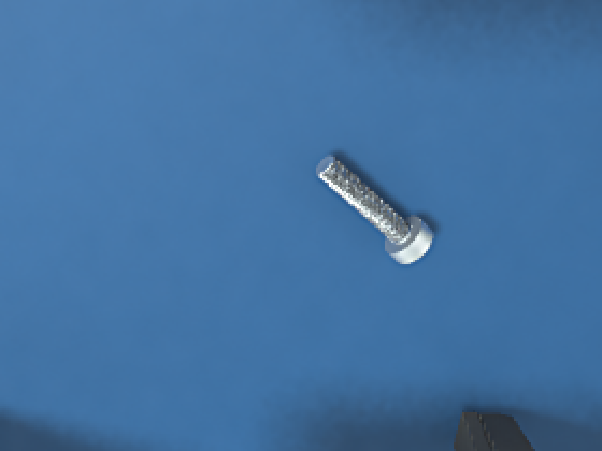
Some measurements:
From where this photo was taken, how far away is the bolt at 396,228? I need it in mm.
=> From where the picture was taken, the bolt at 396,228 is about 106 mm away.
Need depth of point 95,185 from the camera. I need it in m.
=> From where the picture was taken, point 95,185 is about 0.105 m away.
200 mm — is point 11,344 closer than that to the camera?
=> Yes.
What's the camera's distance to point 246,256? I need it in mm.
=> The distance from the camera to point 246,256 is 112 mm.
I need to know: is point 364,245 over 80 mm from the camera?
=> Yes.
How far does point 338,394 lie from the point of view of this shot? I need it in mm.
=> The distance between the lens and point 338,394 is 127 mm.
